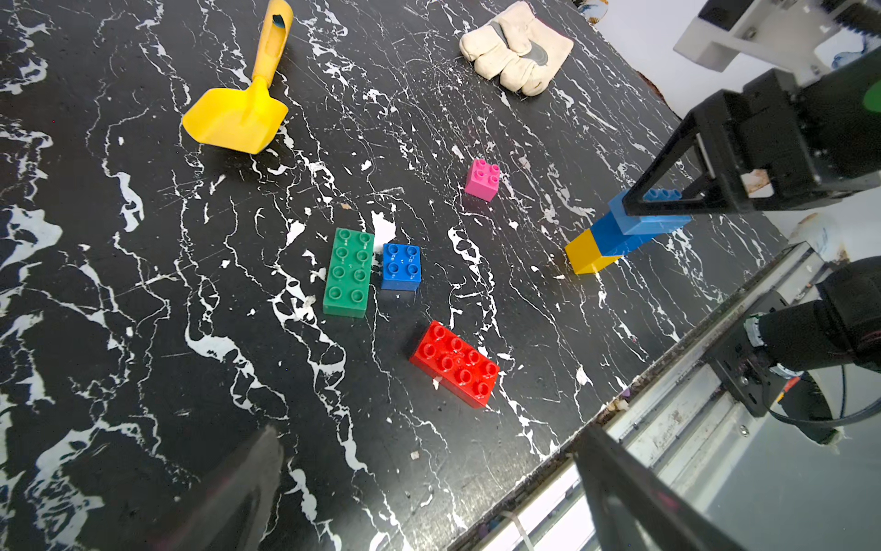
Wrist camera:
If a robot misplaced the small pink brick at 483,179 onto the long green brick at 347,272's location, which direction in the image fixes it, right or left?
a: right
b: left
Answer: a: right
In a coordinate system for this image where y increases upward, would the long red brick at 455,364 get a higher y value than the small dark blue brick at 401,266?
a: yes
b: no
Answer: b: no
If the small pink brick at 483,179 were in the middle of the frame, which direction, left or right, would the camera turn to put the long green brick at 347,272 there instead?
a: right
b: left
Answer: b: left
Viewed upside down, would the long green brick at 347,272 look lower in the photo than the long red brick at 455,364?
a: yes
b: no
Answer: a: yes
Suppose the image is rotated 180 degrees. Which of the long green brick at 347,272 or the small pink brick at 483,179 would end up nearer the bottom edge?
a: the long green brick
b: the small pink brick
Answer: b: the small pink brick
